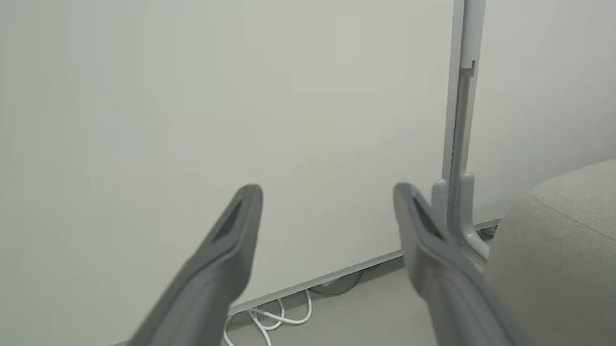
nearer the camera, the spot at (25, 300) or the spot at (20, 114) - The spot at (20, 114).
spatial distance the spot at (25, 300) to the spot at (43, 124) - 11.9 inches.
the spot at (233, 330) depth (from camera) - 30.0 inches.
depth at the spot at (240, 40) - 21.5 inches.
